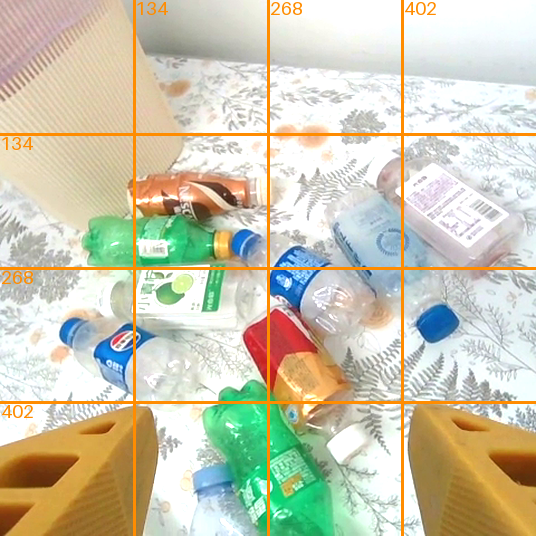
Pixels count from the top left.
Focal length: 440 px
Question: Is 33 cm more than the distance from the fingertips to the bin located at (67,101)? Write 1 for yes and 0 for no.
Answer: 0

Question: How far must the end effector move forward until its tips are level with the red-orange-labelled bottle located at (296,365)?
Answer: Something like 20.7 cm.

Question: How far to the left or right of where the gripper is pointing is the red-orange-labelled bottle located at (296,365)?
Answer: 1.2 cm right to line up with the red-orange-labelled bottle located at (296,365).

